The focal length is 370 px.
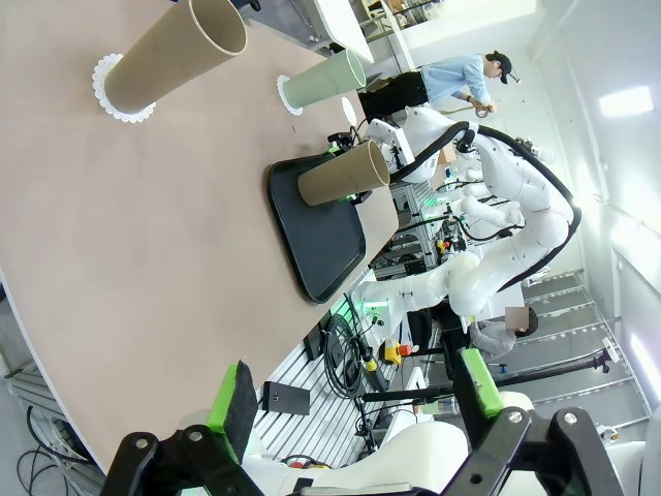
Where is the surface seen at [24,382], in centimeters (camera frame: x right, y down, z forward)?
(-67.9, 29.0, 57.5)

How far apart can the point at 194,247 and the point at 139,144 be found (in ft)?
0.471

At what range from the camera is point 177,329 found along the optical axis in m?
0.385

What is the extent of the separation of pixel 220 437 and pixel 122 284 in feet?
0.985

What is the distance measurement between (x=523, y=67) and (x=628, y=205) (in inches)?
97.38

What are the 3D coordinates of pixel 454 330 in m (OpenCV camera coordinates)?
(1.021, 0.666, 2.965)

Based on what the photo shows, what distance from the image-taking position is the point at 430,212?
263.6 centimetres

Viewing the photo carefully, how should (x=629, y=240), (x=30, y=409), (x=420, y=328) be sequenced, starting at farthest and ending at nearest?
(x=629, y=240)
(x=420, y=328)
(x=30, y=409)

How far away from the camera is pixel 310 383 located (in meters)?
0.852

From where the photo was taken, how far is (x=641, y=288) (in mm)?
2877

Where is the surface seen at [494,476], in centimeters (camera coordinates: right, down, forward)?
(3.6, 5.0, 6.7)

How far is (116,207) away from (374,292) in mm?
950

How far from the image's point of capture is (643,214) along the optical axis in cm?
248.3

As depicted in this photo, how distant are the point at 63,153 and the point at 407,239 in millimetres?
2654

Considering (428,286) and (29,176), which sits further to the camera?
(428,286)

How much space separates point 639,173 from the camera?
236.0 cm

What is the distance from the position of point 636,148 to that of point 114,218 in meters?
3.477

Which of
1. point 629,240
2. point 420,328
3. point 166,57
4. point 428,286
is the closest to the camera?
point 166,57

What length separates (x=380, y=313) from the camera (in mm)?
1181

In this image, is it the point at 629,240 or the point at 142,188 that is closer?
the point at 142,188

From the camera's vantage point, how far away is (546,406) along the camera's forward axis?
3.327 meters

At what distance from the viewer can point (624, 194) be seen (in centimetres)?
281.1

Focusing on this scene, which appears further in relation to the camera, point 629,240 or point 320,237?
point 629,240
